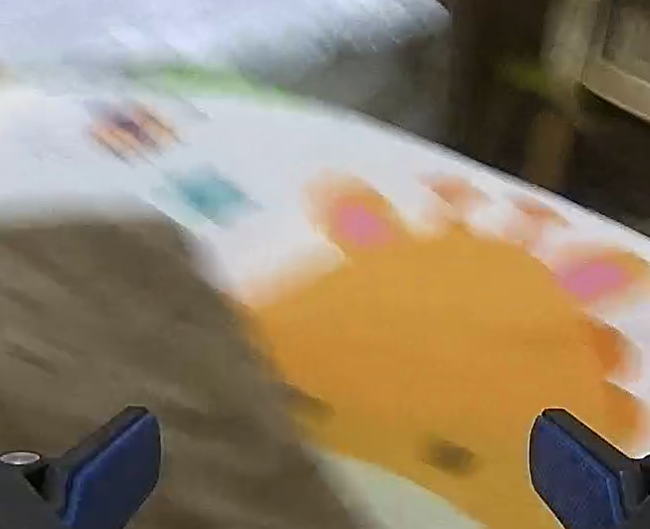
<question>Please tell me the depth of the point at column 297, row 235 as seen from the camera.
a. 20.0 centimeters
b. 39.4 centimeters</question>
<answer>b</answer>
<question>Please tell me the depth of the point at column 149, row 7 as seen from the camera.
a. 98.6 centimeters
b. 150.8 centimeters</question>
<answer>a</answer>
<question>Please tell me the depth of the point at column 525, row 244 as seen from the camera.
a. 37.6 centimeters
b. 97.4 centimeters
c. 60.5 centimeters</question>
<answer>a</answer>
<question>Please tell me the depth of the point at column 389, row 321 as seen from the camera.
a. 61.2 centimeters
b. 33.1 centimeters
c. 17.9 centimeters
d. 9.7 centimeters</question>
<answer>b</answer>
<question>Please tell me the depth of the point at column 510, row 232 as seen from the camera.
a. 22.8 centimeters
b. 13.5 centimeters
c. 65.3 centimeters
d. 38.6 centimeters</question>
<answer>d</answer>
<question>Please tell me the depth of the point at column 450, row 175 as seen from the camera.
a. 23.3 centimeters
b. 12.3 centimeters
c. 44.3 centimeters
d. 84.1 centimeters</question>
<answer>c</answer>
